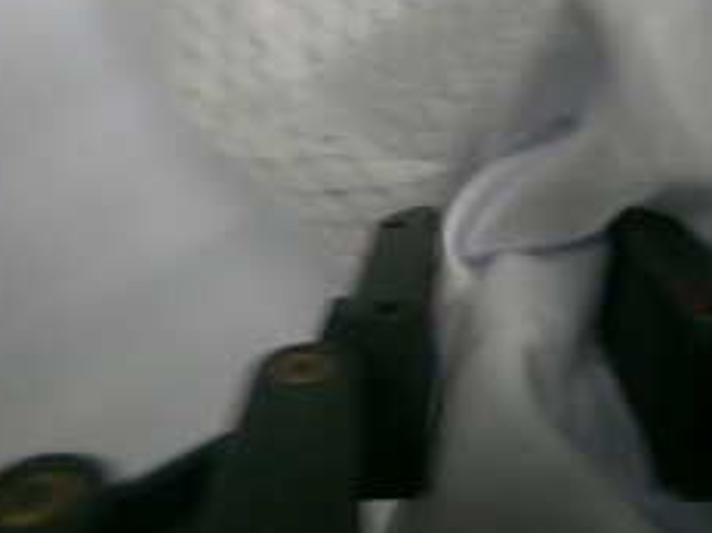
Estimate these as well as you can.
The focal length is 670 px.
Prompt: Find the distance between point column 229, row 362 and point column 4, row 93. Answer in cm. Just the number.
Response: 7.3

Prompt: If I'm looking through this camera, how far away is point column 627, row 124? Answer in cm. Just the number.
Response: 8.8

Prompt: Which is farther out, point column 503, row 303 or point column 121, row 118?
Response: point column 121, row 118

Prompt: Depth estimate for point column 38, row 288, please. Answer in cm. Just the number.
Response: 15.2

